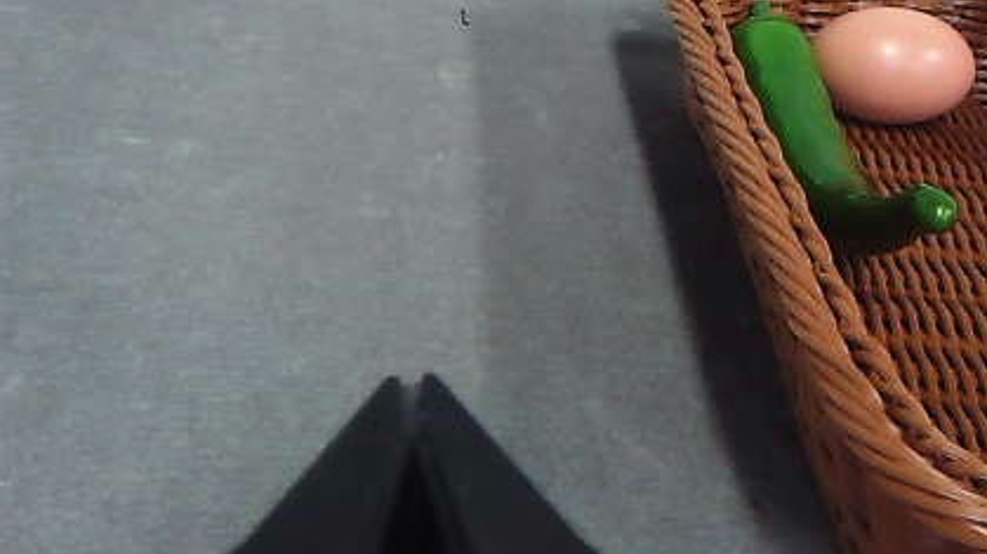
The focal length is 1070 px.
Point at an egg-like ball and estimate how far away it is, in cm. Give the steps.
Pixel: (893, 60)
Opposite edges: (895, 8), (895, 123)
Apparent span = 123 - 8 = 115 px
Real span ~ 4.3 cm
Depth = focal length * real span / apparent span = 1070 * 4.3 / 115 = 40.0 cm
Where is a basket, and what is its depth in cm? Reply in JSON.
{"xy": [823, 361], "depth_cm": 22.3}
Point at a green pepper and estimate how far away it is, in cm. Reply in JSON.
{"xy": [823, 135], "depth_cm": 34.7}
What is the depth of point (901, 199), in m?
0.282
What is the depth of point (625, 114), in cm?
42.1
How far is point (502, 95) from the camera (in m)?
0.423
